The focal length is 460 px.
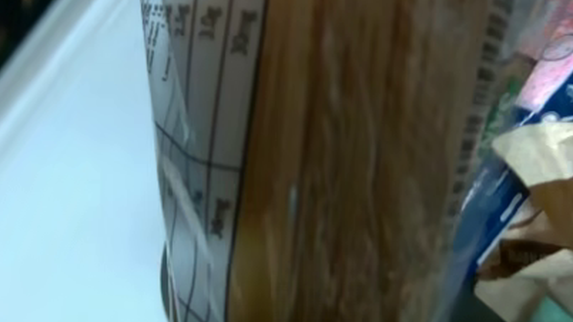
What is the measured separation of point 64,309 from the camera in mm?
497

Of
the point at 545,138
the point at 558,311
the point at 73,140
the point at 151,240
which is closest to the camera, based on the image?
the point at 545,138

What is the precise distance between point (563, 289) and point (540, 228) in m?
0.049

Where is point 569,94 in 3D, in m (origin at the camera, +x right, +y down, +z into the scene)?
(0.212, -0.050, 0.350)

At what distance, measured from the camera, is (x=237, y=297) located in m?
0.065

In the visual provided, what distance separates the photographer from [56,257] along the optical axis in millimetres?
465

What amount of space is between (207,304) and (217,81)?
3.2cm

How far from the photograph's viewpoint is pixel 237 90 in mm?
63

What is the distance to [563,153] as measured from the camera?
1.074 feet

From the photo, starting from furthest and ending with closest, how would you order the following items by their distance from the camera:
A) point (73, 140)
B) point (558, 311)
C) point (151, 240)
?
point (151, 240), point (73, 140), point (558, 311)

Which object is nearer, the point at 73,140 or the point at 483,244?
the point at 483,244

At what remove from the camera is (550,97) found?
0.350 m

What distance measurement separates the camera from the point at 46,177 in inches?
16.58

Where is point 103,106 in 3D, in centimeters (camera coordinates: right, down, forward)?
(-16.8, -5.0, 41.7)

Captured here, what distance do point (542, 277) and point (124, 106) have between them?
0.370 m

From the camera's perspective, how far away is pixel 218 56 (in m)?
0.063

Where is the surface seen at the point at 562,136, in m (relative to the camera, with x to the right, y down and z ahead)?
(0.196, -0.018, 0.333)

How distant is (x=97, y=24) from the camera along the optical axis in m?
0.384

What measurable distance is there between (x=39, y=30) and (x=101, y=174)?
143mm

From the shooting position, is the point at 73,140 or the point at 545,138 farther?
the point at 73,140

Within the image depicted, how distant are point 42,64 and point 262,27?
1.272 ft

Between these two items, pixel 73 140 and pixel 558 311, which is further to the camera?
pixel 73 140

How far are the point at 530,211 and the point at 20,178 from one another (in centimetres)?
43.3
